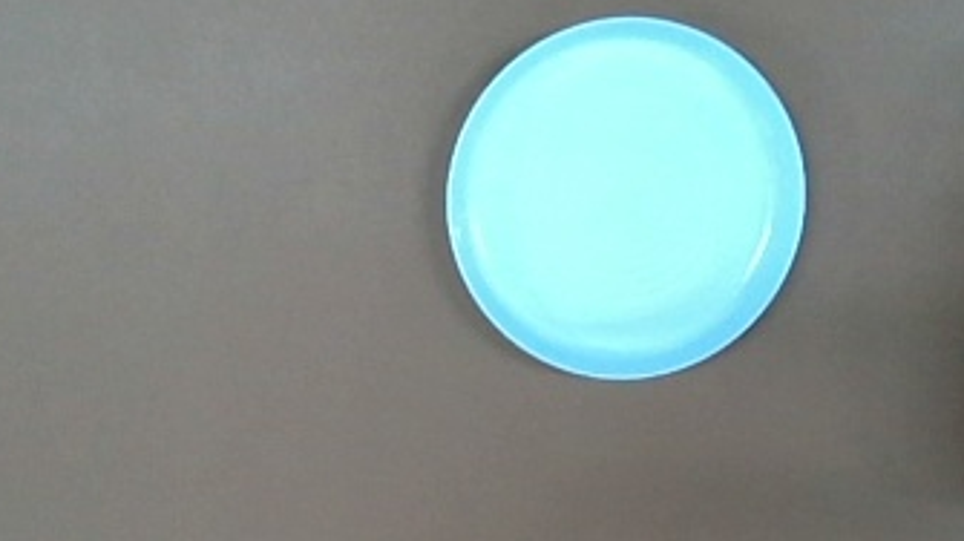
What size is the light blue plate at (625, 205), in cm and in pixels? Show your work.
Actual span ≈ 18.5 cm
Edges: (625, 18), (625, 378)
Span in the image = 378 - 18 = 360 px
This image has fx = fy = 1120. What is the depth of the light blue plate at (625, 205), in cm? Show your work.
Distance = focal length * actual span / span in the image = 1120 * 18.5 / 360 = 57.6 cm
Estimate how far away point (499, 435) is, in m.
0.63
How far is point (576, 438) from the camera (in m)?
0.63
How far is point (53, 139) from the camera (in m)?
0.60
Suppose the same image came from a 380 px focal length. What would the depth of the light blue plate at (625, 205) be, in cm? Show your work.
Distance = focal length * actual span / span in the image = 380 * 18.5 / 360 = 19.5 cm
